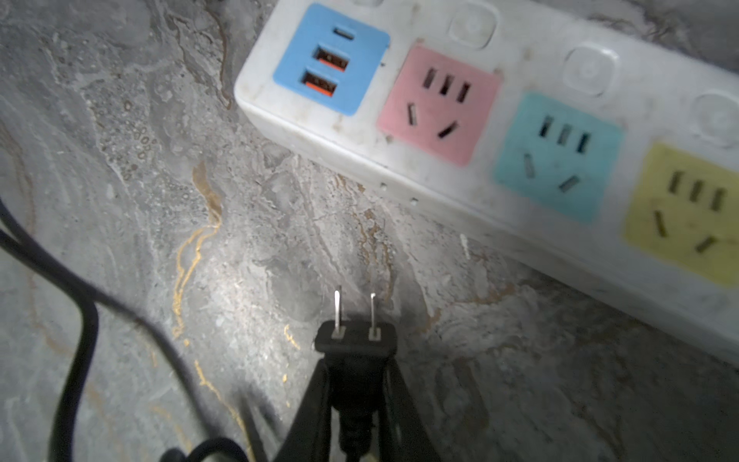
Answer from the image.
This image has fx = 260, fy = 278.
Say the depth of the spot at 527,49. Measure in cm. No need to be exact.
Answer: ~9 cm
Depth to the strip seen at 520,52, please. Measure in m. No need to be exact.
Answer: ~0.09 m
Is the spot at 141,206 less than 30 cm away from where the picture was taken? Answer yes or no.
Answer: yes
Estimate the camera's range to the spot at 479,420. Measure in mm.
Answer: ~103 mm
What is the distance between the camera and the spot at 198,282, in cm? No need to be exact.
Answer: ~12 cm
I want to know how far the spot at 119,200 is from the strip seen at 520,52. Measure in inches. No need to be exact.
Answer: ~7 in
